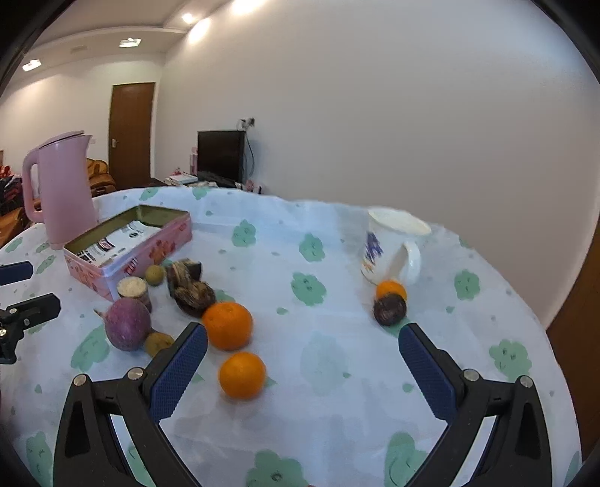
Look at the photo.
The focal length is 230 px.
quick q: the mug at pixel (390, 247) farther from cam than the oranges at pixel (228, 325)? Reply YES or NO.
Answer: YES
